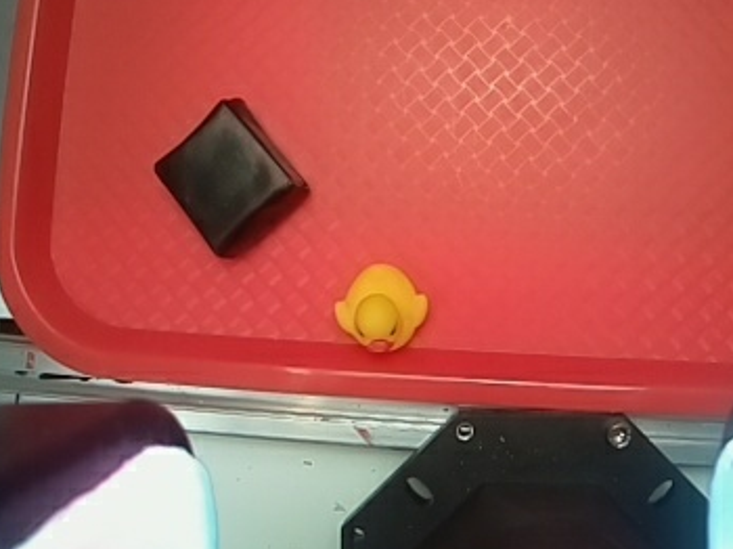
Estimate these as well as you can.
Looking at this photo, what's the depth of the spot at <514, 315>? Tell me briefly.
Roughly 0.26 metres from the viewpoint.
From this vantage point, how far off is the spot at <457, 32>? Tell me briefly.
0.26 metres from the camera.
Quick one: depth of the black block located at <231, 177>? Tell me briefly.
Its depth is about 0.26 metres.
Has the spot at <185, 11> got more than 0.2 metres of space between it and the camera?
yes
